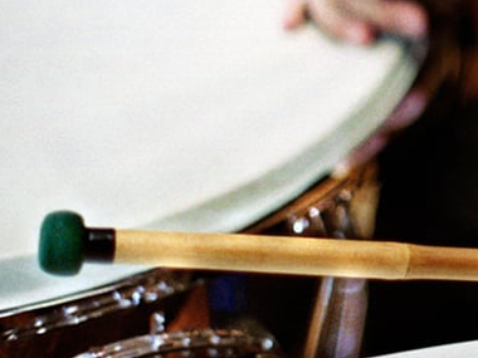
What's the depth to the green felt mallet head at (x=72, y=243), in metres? 0.678
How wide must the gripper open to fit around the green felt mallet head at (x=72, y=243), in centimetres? 2.8
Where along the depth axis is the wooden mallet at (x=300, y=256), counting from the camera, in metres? 0.703
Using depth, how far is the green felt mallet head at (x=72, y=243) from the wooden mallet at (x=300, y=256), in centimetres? 10.4
